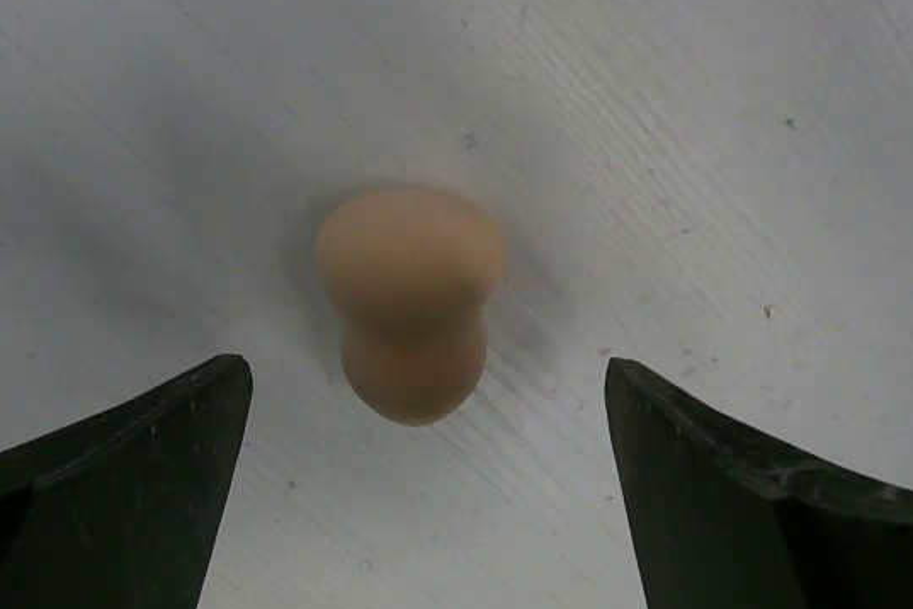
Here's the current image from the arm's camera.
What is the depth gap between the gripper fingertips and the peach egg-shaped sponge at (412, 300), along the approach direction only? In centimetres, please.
1.2 centimetres in the pointing direction.
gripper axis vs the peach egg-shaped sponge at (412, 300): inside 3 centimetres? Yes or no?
yes
